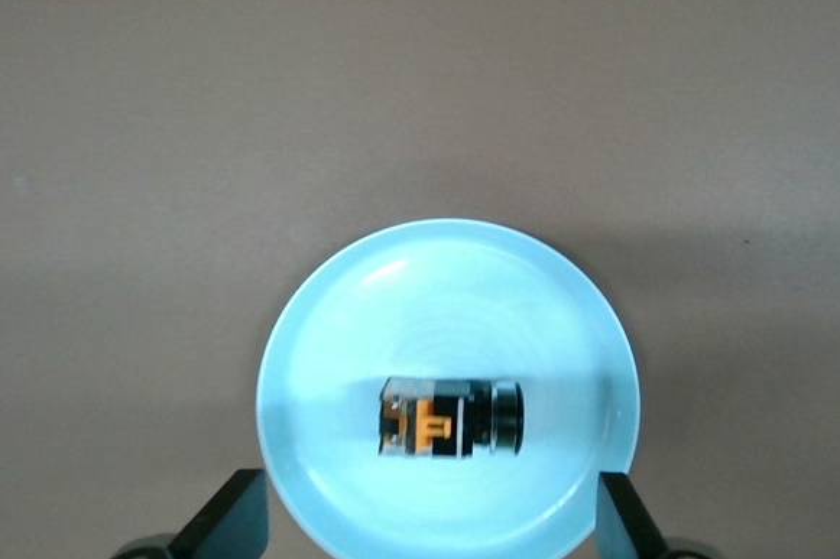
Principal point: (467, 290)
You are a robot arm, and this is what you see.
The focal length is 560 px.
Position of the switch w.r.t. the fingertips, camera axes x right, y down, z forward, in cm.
(0.2, -0.3, 8.9)

